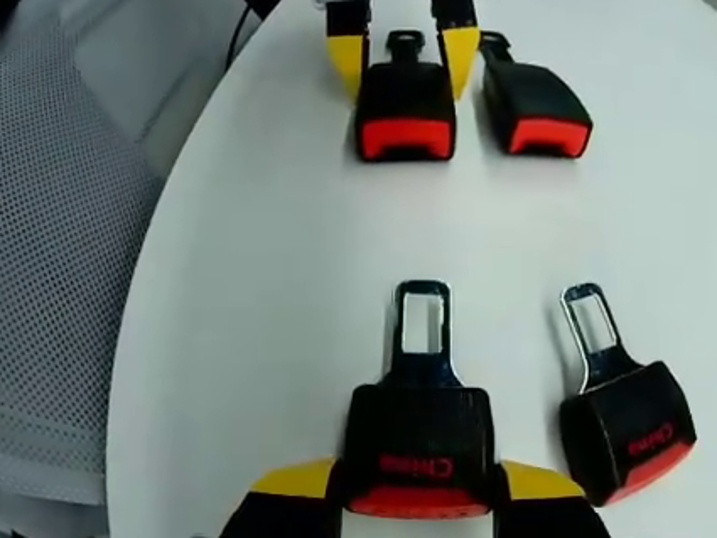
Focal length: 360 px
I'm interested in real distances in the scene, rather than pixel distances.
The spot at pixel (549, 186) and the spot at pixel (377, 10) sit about 262 millimetres from each other.
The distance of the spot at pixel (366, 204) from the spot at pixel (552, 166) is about 110 millimetres.
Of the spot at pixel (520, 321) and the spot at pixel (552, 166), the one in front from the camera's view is the spot at pixel (520, 321).
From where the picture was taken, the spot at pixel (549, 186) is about 174 millimetres away.
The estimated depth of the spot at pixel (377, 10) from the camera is 293 millimetres.
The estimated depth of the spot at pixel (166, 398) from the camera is 150 millimetres.
